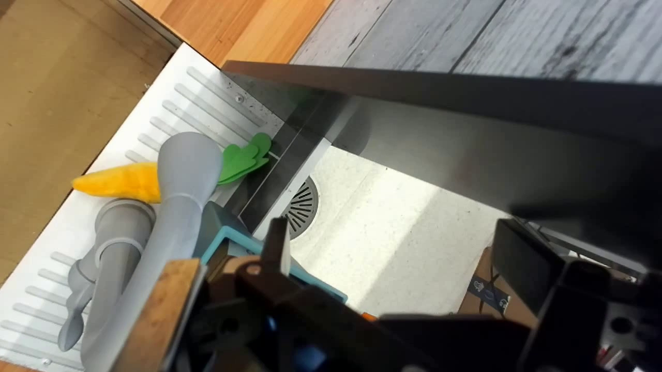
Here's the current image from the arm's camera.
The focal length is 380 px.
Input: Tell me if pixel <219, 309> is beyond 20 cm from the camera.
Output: no
